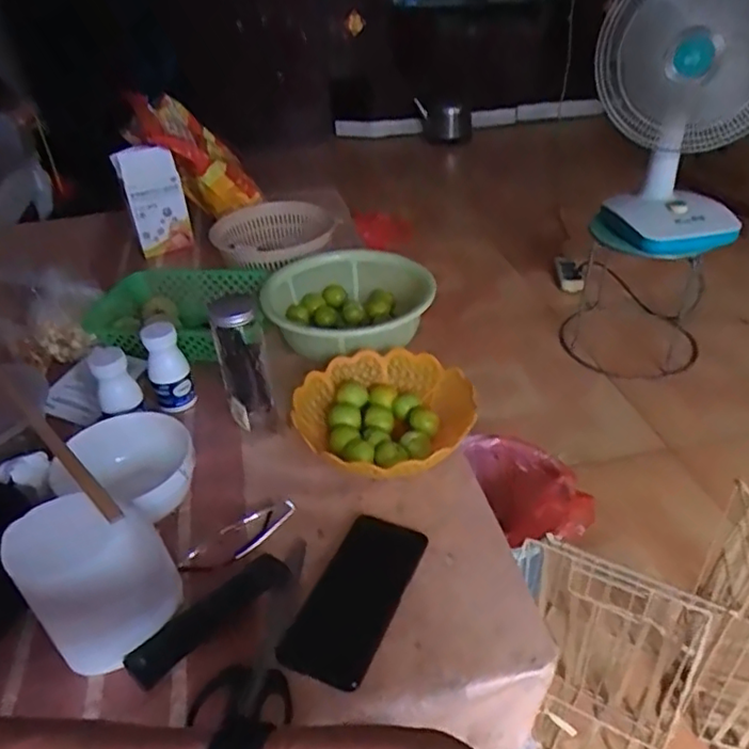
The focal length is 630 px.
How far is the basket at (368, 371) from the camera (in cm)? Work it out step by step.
Opposite edges: (290, 415), (477, 416)
Actual size parallel to the image plane ≈ 21.2 cm
Apparent size = √((477 - 290)² + (416 - 415)²) = 187 px
Depth = focal length × actual size / apparent size = 630 × 21.2 / 187 = 71.4 cm
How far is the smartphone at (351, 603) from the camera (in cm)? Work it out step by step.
Opposite edges: (388, 521), (312, 678)
Actual size parallel to the image plane ≈ 15.5 cm
Apparent size = √((388 - 312)² + (678 - 521)²) = 174 px
Depth = focal length × actual size / apparent size = 630 × 15.5 / 174 = 56.1 cm
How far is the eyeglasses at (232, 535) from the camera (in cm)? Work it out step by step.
Opposite edges: (182, 572), (294, 504)
Actual size parallel to the image plane ≈ 12.6 cm
Apparent size = √((294 - 182)² + (572 - 504)²) = 131 px
Depth = focal length × actual size / apparent size = 630 × 12.6 / 131 = 60.6 cm
